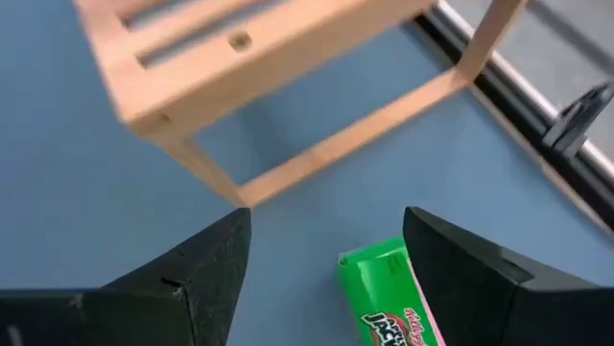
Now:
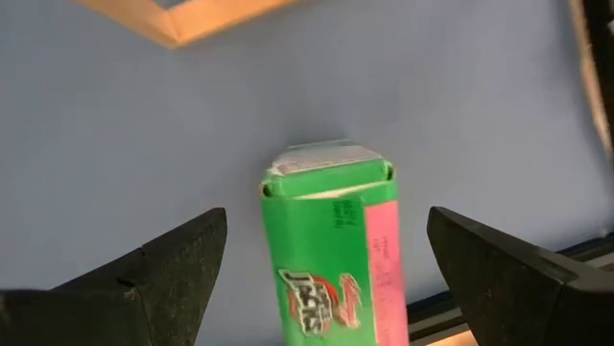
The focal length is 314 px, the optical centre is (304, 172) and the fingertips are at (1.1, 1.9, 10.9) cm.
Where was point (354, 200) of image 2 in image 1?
[398, 254]
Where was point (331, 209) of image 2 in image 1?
[386, 261]
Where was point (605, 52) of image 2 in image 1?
[556, 159]
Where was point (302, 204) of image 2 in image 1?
[366, 263]
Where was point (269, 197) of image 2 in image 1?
[344, 265]
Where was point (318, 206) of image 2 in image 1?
[377, 261]
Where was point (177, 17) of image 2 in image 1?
[247, 191]
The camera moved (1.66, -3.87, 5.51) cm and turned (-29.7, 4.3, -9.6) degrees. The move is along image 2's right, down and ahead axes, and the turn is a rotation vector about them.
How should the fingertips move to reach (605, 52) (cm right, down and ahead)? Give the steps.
Match in image 1: (556, 159)
Lens distortion: small
Corrected for the turn = (556, 159) rotated by (29.7, -4.3, 9.6) degrees = (561, 31)
Shift in x = 561 - 605 = -44 px
Pixels from centre = 561 - 304 = 257 px
Depth = (focal length · move right - pixels from centre · move ahead) / shift = (314 · 1.66 - 257 · 5.51) / (-44) = (521.24 - 1416.07) / (-44) = -894.83 / (-44) = 20.3 cm
Right of the camera ≈ 19.7 cm
Down from the camera ≈ -7.9 cm
Offset = (right, down, depth) - fingertips = (19.7, -7.9, 20.3) - (1.1, 1.9, 10.9) = (18.6, -9.8, 9.4) cm
Is that point where the fingertips would close? no
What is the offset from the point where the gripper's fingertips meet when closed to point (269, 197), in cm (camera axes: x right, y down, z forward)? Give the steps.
Match in image 1: (344, 265)
Lens distortion: small
Corrected for the turn = (344, 265) rotated by (29.7, -4.3, 9.6) degrees = (317, 102)
Shift in y = 102 - 197 = -95 px
Pixels from centre = 102 - 172 = -70 px
Depth = (focal length · move down - pixels from centre · move ahead) / shift = (314 · (-3.87) - (-70) · 5.51) / (-95) = (-1215.18 - (-385.7)) / (-95) = -829.48 / (-95) = 8.7 cm
Right of the camera = (x - centre x) · depth / focal length = (269 - 304) · 8.7 / 314 = -1.0 cm
Down from the camera = (y - centre y) · depth / focal length = (197 - 172) · 8.7 / 314 = 0.7 cm
Offset = (right, down, depth) - fingertips = (-1.0, 0.7, 8.7) - (1.1, 1.9, 10.9) = (-2.1, -1.2, -2.2) cm
Is that point where the fingertips would close? no
